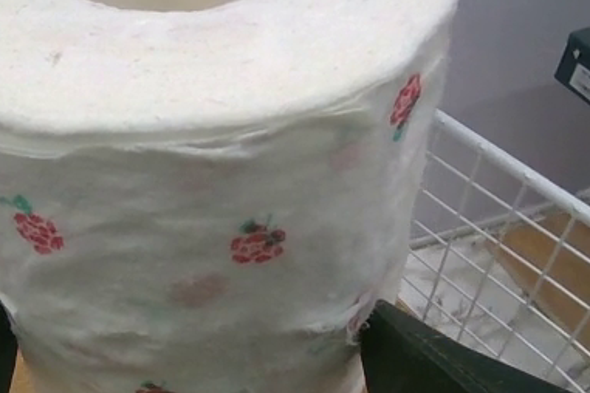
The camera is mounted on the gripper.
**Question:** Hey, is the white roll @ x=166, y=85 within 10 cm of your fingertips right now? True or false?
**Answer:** true

